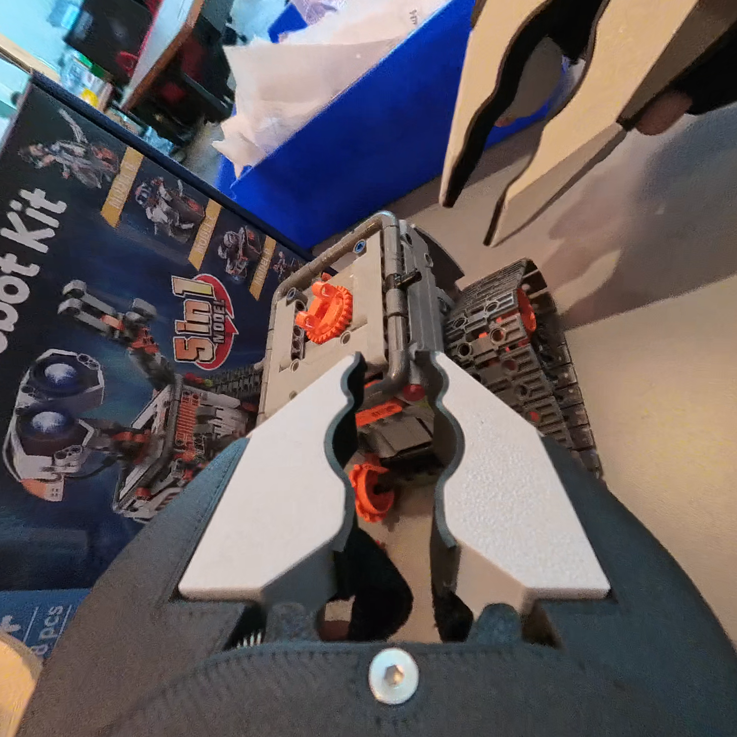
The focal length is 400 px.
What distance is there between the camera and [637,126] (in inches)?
6.24

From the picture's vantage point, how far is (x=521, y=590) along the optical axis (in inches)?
2.28

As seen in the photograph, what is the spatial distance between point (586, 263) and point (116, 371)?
0.930 ft

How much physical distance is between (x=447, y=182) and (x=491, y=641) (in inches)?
7.37

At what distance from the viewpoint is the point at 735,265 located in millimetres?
182

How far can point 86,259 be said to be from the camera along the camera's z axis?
0.778ft

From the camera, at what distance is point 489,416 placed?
98 millimetres

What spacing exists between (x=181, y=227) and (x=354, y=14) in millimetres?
181

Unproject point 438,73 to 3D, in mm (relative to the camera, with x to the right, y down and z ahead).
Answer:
(47, -186, 269)

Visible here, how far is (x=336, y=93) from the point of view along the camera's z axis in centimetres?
30.3

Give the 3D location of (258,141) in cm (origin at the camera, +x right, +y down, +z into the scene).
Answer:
(-8.4, -17.6, 34.0)

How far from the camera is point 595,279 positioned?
0.23 m

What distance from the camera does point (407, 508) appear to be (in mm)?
255

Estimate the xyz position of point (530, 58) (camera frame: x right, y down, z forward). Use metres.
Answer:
(0.069, -0.127, 0.173)

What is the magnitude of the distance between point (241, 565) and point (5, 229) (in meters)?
0.24

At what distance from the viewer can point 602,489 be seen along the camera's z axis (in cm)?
7.5

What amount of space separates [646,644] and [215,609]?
0.06 m
